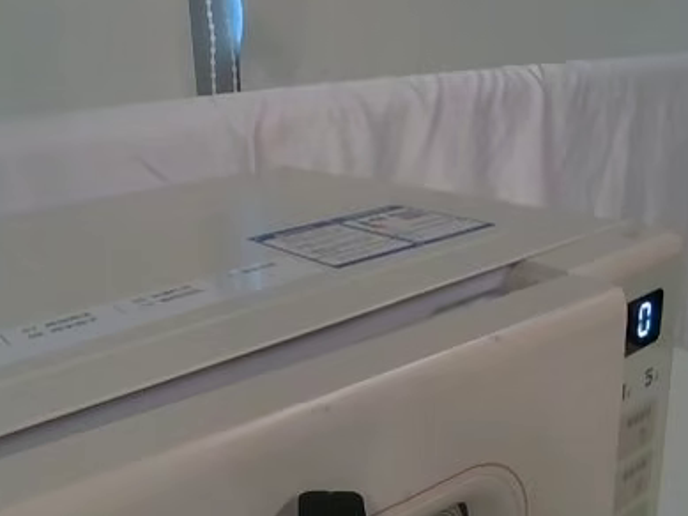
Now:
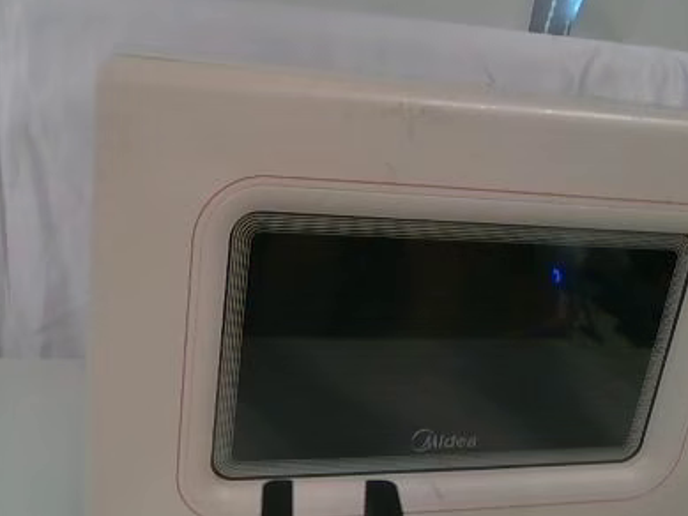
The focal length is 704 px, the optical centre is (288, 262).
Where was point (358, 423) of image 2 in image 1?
out of view
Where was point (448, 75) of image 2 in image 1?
[96, 178]
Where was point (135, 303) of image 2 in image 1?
out of view
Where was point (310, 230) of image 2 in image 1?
out of view
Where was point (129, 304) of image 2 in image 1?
out of view
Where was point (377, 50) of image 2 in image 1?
out of view
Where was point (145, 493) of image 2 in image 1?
out of view
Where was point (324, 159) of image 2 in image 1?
out of view
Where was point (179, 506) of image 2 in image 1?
out of view
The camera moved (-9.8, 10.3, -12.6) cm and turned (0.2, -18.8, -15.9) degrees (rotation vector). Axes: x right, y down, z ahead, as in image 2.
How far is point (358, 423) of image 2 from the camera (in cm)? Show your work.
In image 1: out of view, so can't triangulate
Estimated depth ~ 32.7 cm
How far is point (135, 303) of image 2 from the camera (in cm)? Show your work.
In image 1: out of view, so can't triangulate
Estimated depth ~ 27.5 cm
